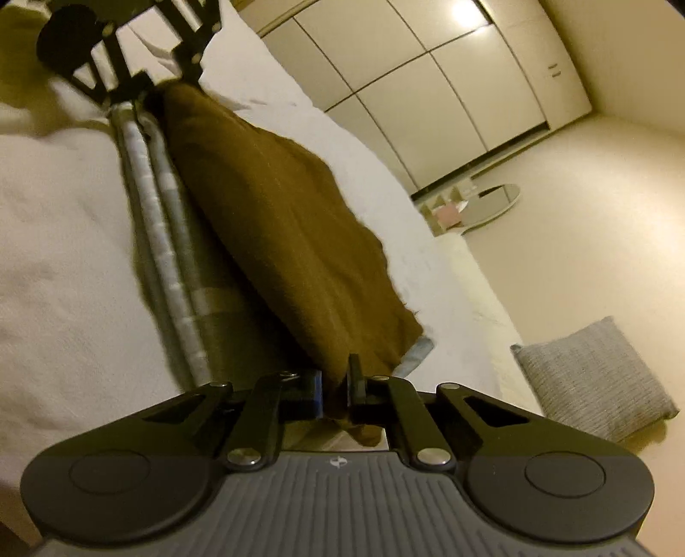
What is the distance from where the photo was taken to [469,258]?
1.40 metres

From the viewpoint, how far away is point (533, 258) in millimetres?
1341

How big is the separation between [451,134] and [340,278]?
222.6 cm

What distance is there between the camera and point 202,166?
17.9cm

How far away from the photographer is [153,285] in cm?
16.2

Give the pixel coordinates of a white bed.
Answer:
[64, 223]

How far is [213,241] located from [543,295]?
134.8cm

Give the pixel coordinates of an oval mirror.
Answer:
[492, 201]

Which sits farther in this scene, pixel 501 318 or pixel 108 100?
pixel 501 318

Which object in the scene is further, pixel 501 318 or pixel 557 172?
pixel 557 172

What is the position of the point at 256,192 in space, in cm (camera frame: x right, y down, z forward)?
(-5.1, -6.1, 18.0)

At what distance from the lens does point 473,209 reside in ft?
6.23

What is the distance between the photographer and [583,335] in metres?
0.81

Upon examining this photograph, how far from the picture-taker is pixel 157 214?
17.0cm

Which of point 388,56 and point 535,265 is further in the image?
point 388,56

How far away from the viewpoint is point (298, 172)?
1.002 feet

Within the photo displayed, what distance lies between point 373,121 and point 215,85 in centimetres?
187.6

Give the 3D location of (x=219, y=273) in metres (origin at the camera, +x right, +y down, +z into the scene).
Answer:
(-0.073, -0.013, 0.181)

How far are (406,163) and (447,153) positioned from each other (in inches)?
12.80
